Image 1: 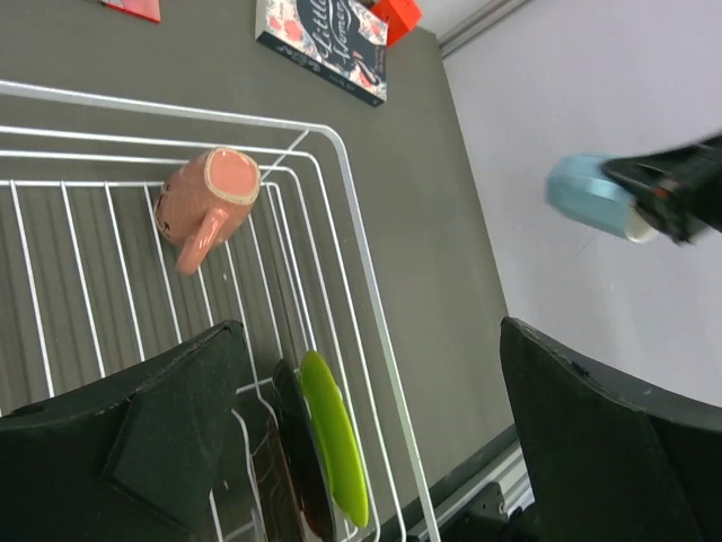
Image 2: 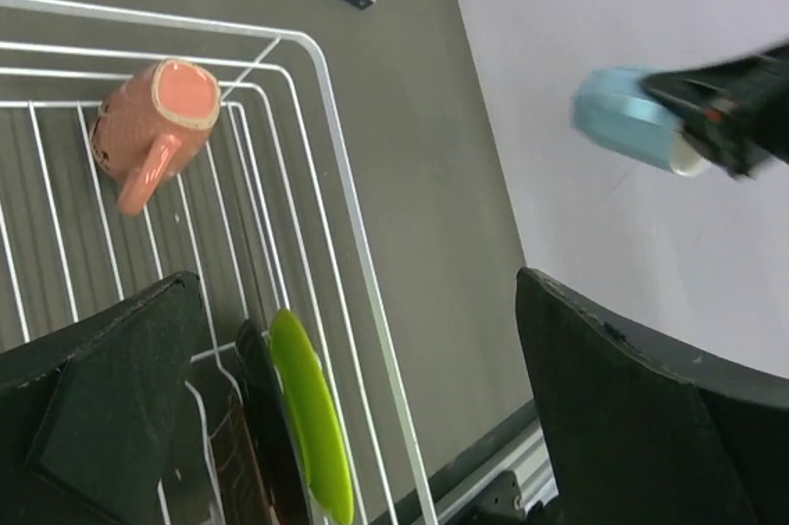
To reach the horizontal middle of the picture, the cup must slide right.
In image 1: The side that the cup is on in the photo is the left.
